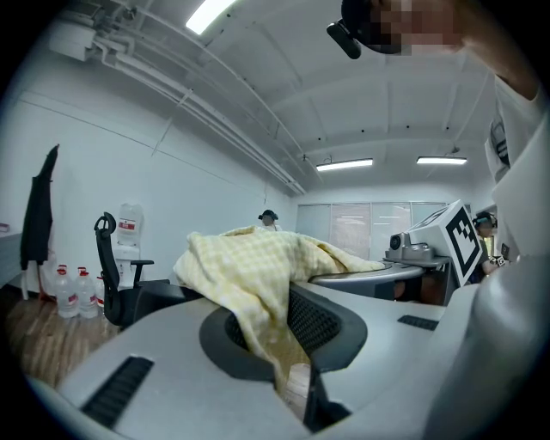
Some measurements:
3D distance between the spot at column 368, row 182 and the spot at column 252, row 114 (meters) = 3.26
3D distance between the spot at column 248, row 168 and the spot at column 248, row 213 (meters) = 1.00
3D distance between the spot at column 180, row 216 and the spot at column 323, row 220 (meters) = 3.37
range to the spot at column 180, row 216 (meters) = 1.60
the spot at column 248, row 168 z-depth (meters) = 2.71
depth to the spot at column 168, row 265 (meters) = 1.43
